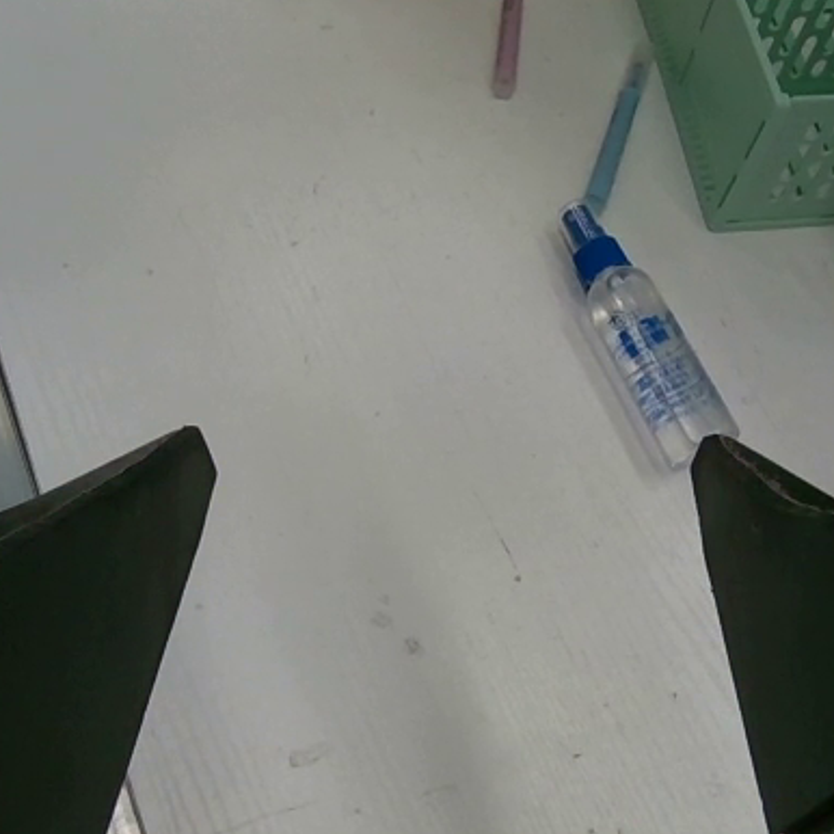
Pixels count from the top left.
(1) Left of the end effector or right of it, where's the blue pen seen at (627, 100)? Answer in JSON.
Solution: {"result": "right"}
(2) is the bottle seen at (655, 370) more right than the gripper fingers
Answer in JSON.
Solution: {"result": true}
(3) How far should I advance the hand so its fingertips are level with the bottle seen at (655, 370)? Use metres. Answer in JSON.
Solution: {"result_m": 0.141}
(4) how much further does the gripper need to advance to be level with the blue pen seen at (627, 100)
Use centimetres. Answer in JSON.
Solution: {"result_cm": 31.1}
